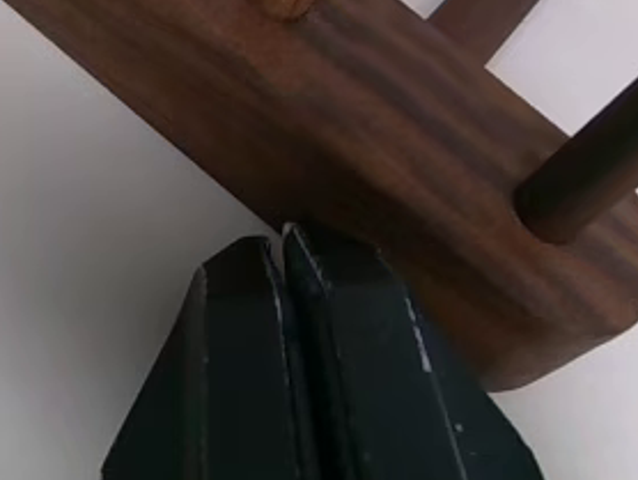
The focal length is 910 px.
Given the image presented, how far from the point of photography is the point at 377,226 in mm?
100

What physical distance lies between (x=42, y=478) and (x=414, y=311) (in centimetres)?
4.6

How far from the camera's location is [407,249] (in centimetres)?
9.9

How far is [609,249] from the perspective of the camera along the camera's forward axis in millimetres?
100

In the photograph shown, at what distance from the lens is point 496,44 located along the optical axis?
5.08 inches

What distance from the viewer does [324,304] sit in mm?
75

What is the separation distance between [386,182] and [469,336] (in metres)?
0.02

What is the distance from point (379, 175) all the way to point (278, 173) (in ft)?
0.05

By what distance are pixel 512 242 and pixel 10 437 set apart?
57 millimetres

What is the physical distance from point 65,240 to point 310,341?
0.04m

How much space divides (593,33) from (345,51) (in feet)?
0.25

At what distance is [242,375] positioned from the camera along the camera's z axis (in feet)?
0.22

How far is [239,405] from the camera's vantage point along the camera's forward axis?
6.5 cm

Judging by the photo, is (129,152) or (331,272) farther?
(129,152)

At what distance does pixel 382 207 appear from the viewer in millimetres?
97

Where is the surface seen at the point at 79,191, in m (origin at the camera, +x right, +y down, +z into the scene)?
(-0.030, -0.006, 0.111)

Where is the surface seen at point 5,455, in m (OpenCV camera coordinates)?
(-0.034, 0.023, 0.095)

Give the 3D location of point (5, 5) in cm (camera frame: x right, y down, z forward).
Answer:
(-4.3, -3.2, 11.9)

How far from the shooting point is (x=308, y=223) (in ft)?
0.30
